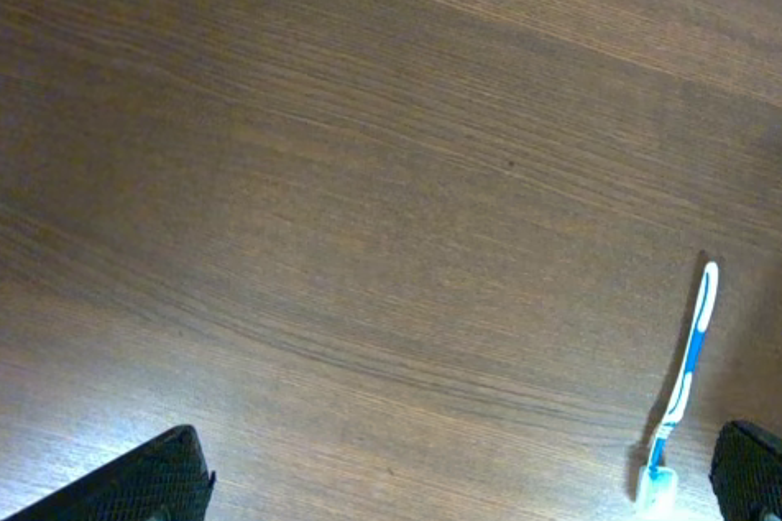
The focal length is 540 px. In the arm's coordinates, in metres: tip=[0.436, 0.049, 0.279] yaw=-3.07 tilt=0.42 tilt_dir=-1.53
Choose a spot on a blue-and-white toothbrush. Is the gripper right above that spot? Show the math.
Blue-and-white toothbrush: pixel (656, 498)
Going straight down, the gripper lands at: (459, 296)
Gap right in the image ≈ 0.142 m
Gap up in the image ≈ -0.144 m
Image right, in the arm's axes = (cos(yaw), sin(yaw)) = (cos(-3.07), sin(-3.07)) = (-0.997, -0.072)
Image up, in the arm's axes = (-sin(yaw), cos(yaw)) = (0.072, -0.997)
Move = gap right × image right + gap up × image up = 0.142 × (-0.997, -0.072) + (-0.144) × (0.072, -0.997) = (-0.152, 0.133) m
Target = tip + move = (0.436, 0.049) + (-0.152, 0.133) = (0.284, 0.182) m
Length of the move = √((-0.152)² + 0.133²) = 0.202 m
Lined up (within 0.02 m)? 0.202 ≥ 0.02, so no
